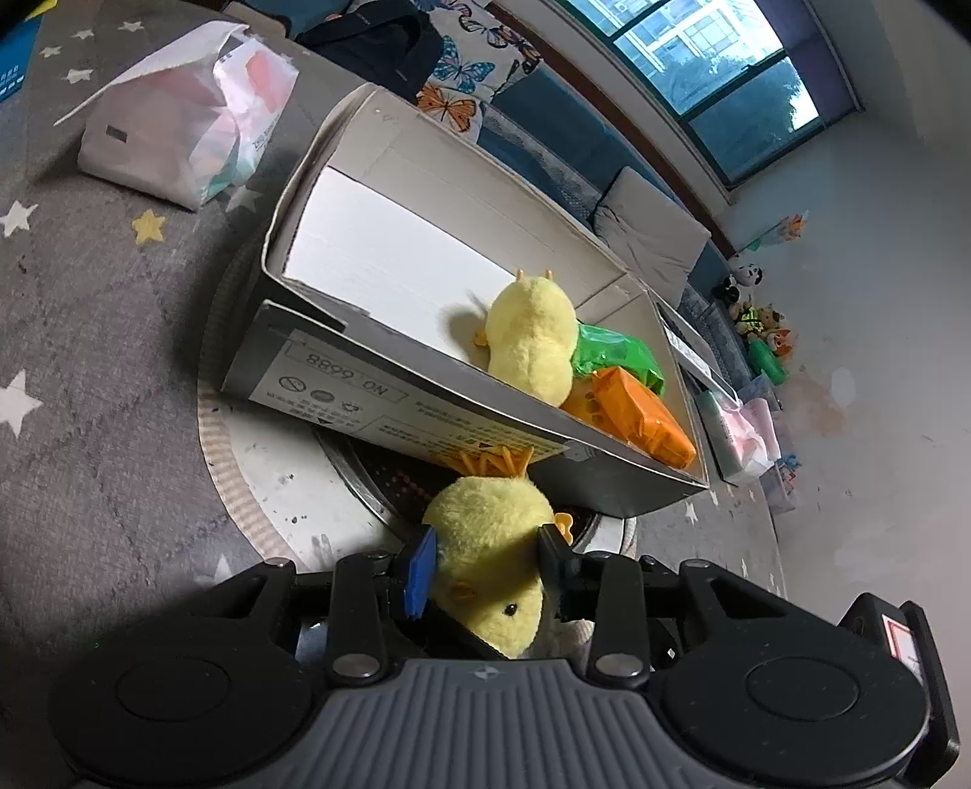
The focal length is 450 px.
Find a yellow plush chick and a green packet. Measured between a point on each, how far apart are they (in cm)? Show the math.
Yellow plush chick: pixel (531, 332), depth ≈ 23.6 cm
Green packet: pixel (601, 349), depth ≈ 26.2 cm
Offset across the image ≈ 4.5 cm
Depth offset = 26.2 - 23.6 = 2.6 cm
Total distance = √(offset across the image² + depth offset²) = √(4.5² + 2.6²) = 5.2 cm
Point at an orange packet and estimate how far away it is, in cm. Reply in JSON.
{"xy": [642, 420], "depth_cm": 20.6}
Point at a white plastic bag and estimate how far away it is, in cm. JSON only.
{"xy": [183, 127], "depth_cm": 12.7}
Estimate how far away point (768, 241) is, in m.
2.164
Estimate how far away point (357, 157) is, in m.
0.238
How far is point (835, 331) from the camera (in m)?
1.765
